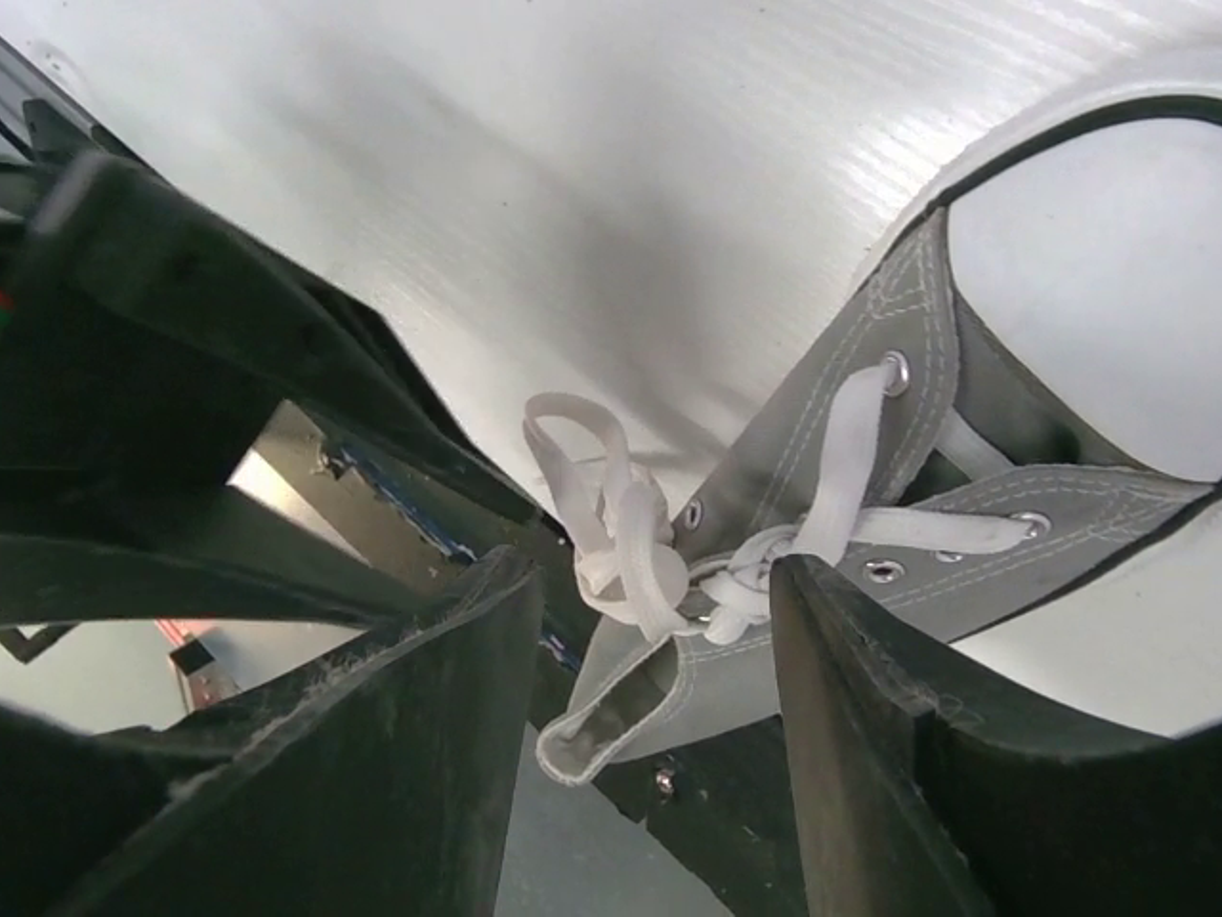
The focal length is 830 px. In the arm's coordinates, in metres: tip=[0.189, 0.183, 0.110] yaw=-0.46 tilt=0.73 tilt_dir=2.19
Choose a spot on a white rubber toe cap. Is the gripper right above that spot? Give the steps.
White rubber toe cap: pixel (1137, 247)
Spot straight below the gripper: (821, 425)
Offset right in the image ≈ 0.053 m
Offset up in the image ≈ 0.054 m
Image right, in the arm's axes = (cos(yaw), sin(yaw)) = (cos(-0.46), sin(-0.46)) = (0.896, -0.444)
Image up, in the arm's axes = (-sin(yaw), cos(yaw)) = (0.444, 0.896)
Move = offset right × image right + offset up × image up = 0.053 × (0.896, -0.444) + 0.054 × (0.444, 0.896) = (0.071, 0.025) m
Target = tip + move = (0.189, 0.183) + (0.071, 0.025) = (0.260, 0.208) m
Length of the move = √(0.071² + 0.025²) = 0.075 m
Lined up (within 0.02 m)? 0.075 ≥ 0.02, so no
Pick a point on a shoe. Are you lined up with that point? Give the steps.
Shoe: pixel (1093, 352)
Spot straight below the gripper: (821, 425)
Offset right in the image ≈ 0.052 m
Offset up in the image ≈ 0.036 m
Image right, in the arm's axes = (cos(yaw), sin(yaw)) = (cos(-0.46), sin(-0.46)) = (0.896, -0.444)
Image up, in the arm's axes = (-sin(yaw), cos(yaw)) = (0.444, 0.896)
Move = offset right × image right + offset up × image up = 0.052 × (0.896, -0.444) + 0.036 × (0.444, 0.896) = (0.063, 0.009) m
Target = tip + move = (0.189, 0.183) + (0.063, 0.009) = (0.252, 0.192) m
Length of the move = √(0.063² + 0.009²) = 0.064 m
Lined up (within 0.02 m)? 0.064 ≥ 0.02, so no
